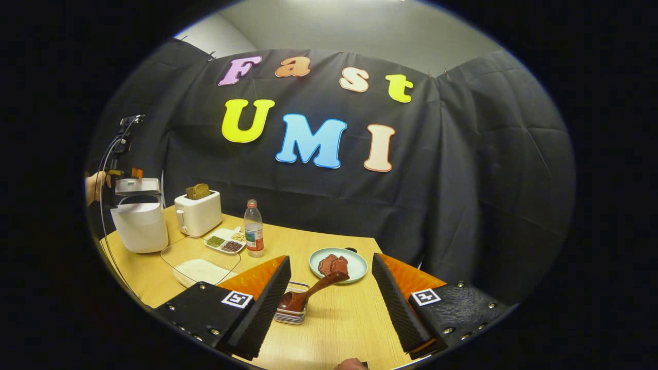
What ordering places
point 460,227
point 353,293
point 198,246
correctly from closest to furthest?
point 353,293, point 198,246, point 460,227

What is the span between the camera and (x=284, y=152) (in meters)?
0.899

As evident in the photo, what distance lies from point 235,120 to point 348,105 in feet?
2.348

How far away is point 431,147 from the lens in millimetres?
856

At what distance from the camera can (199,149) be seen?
82.5 cm

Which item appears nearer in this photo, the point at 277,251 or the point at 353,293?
the point at 353,293

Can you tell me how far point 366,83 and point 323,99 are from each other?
0.338 m

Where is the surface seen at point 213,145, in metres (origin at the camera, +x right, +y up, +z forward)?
(-0.752, 0.299, 0.839)

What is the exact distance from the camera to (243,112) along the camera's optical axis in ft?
2.762

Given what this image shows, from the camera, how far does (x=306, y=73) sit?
0.848 m

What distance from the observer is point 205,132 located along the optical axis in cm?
81.8

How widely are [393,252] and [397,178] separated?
0.517 metres

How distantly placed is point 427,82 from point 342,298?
5.047 ft

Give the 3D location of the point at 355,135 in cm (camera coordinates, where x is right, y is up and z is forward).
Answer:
(15.0, 33.2, 90.8)

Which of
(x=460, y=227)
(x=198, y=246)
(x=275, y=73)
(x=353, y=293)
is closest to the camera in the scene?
(x=353, y=293)

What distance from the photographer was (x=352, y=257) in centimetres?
55.6

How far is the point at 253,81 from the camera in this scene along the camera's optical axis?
2.692ft

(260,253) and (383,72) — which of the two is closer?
(260,253)

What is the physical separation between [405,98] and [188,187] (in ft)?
5.444

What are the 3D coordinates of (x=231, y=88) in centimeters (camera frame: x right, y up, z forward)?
(-69.6, 78.5, 80.4)

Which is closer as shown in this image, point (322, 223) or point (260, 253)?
point (260, 253)

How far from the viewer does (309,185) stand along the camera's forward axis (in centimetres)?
92.7

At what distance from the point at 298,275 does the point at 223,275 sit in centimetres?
23.8
